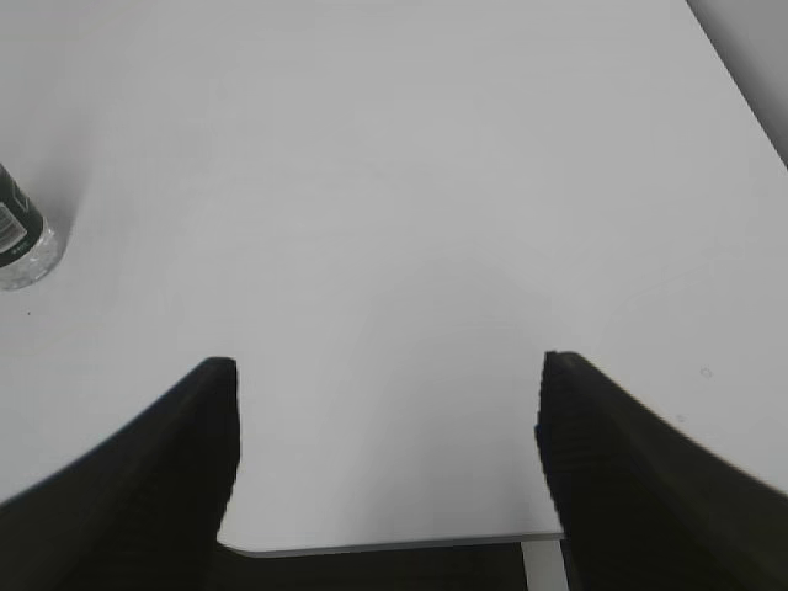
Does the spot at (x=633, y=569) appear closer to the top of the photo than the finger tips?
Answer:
no
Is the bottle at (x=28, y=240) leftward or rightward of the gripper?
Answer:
left
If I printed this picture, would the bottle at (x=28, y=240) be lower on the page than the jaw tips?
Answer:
no
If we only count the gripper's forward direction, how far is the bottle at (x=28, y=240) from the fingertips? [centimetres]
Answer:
28.3 centimetres
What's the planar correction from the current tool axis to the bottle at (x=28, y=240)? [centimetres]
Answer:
left by 23.5 centimetres, down by 7.4 centimetres
